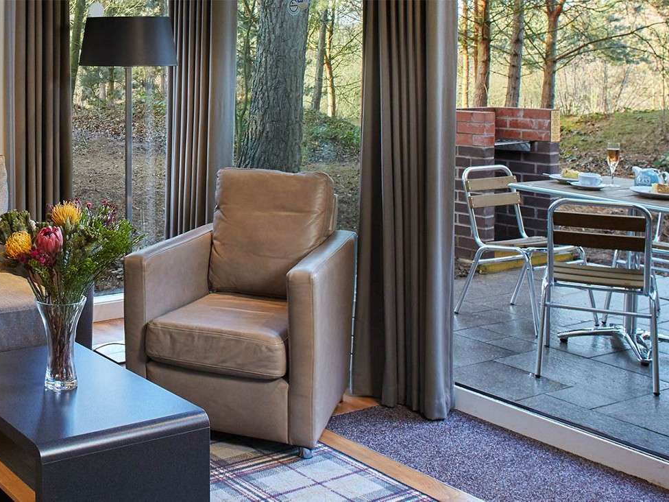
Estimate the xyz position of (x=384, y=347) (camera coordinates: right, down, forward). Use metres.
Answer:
(0.21, 0.41, 3.92)

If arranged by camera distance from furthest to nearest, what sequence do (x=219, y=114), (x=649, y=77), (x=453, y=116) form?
(x=219, y=114)
(x=453, y=116)
(x=649, y=77)

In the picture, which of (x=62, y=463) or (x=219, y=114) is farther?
(x=219, y=114)

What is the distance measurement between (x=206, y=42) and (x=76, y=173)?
1004mm

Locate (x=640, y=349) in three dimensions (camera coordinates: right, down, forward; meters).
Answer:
(1.12, 0.36, 3.43)

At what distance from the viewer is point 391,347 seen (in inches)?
152

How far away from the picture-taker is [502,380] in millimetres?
3789

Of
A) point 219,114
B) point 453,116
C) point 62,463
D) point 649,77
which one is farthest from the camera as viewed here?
point 219,114

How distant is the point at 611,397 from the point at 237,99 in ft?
8.53

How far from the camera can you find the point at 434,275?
370 centimetres

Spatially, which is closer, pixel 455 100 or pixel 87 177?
pixel 455 100

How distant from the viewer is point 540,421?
140 inches

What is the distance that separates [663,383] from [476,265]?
0.90 metres

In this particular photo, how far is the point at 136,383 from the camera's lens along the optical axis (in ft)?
9.20

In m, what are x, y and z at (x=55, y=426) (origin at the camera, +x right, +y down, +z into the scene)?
(-0.73, 0.46, 2.40)

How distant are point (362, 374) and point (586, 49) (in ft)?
5.36

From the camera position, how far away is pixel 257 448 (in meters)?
3.43

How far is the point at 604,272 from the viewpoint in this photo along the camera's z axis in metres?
3.63

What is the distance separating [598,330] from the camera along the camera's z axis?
3.62m

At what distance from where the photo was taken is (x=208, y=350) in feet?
10.9

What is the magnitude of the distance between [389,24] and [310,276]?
1201mm

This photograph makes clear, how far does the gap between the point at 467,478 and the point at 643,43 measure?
1558 millimetres

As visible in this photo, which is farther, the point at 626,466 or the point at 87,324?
the point at 87,324
